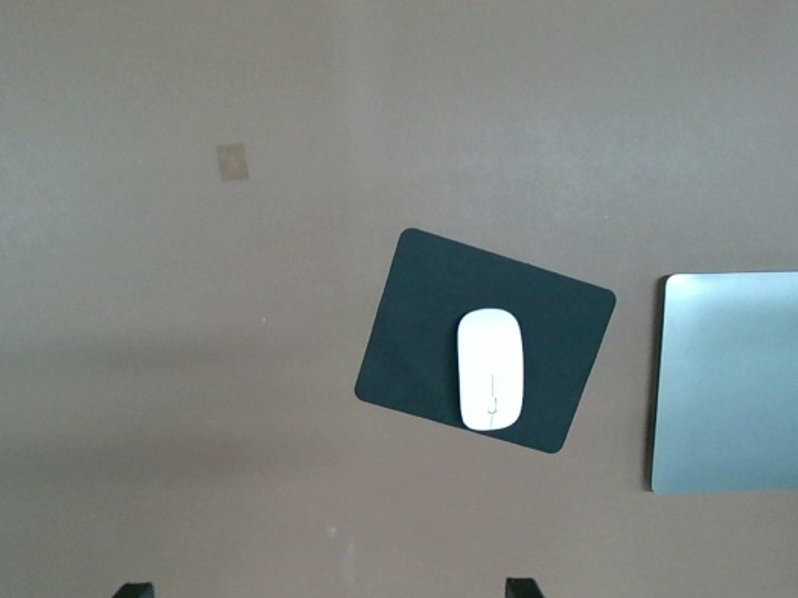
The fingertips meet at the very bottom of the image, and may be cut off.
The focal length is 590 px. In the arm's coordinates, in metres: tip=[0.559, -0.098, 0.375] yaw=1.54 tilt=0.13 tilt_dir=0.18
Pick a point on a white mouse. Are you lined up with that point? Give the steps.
White mouse: pixel (489, 332)
Going straight down, the gripper lands at: (347, 348)
Offset right in the image: about 0.127 m
Offset up in the image: about 0.014 m
Image right, in the arm's axes = (cos(yaw), sin(yaw)) = (cos(1.54), sin(1.54)) = (0.031, 1.000)
Image up, in the arm's axes = (-sin(yaw), cos(yaw)) = (-1.000, 0.031)
Move = offset right * image right + offset up * image up = 0.127 * (0.031, 1.000) + 0.014 * (-1.000, 0.031) = (-0.010, 0.127) m
New position = tip + move = (0.559, -0.098) + (-0.010, 0.127) = (0.549, 0.029) m
Distance to move = sqrt((-0.010)^2 + 0.127^2) = 0.127 m
Lined up (within 0.02 m)? 0.127 >= 0.02, so no
